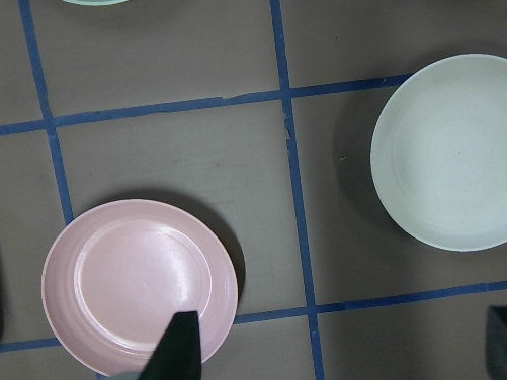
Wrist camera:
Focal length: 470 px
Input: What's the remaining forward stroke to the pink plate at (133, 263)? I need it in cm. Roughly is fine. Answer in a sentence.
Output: The remaining forward travel before the fingers are even with the pink plate at (133, 263) is 33 cm.
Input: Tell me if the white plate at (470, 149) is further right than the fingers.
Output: yep
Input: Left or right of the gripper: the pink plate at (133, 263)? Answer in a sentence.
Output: To reach the pink plate at (133, 263), the hand has to go left.
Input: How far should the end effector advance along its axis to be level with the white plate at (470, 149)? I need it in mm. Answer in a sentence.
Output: The approach-axis offset between the TCP and the white plate at (470, 149) is 338 mm.
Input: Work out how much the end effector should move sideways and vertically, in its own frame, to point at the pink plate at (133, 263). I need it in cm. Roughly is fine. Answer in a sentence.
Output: Move the gripper 20 cm to the left and 10 cm down.
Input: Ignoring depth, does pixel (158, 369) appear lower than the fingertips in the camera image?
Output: Yep.
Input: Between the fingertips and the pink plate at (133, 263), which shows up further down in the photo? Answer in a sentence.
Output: The fingertips are further down in the photo.
